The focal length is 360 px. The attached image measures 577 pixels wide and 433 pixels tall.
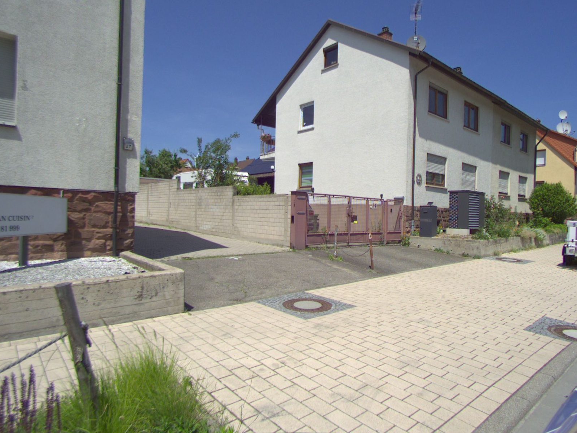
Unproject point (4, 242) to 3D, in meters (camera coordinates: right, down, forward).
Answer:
(-4.68, 0.41, 6.05)

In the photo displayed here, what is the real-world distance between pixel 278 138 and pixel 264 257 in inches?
481

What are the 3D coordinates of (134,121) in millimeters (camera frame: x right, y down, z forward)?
(-3079, -1840, 7240)

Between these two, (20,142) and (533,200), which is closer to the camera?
(20,142)

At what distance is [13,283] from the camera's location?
179 inches

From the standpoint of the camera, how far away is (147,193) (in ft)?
66.2

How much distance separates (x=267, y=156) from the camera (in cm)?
2075

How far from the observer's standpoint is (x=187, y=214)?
52.6 feet

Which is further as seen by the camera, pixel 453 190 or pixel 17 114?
pixel 453 190

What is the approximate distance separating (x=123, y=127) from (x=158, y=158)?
92.1 ft

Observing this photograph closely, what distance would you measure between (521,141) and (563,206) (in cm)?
442

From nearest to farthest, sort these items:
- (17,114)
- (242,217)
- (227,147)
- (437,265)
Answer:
(17,114) < (437,265) < (242,217) < (227,147)

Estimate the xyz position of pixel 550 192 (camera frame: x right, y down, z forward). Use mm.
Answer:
(15543, -1398, 20794)

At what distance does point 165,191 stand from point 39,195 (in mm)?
12496

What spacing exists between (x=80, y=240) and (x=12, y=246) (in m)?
0.99

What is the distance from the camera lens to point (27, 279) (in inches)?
183

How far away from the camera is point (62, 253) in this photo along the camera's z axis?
6.56 m

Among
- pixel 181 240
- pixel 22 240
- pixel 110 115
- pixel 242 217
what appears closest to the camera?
pixel 22 240

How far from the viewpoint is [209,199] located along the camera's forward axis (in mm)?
14514

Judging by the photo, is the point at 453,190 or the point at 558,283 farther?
the point at 453,190

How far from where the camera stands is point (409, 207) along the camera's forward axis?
543 inches

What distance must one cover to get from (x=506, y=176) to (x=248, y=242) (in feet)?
55.4

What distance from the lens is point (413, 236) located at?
13.5 m
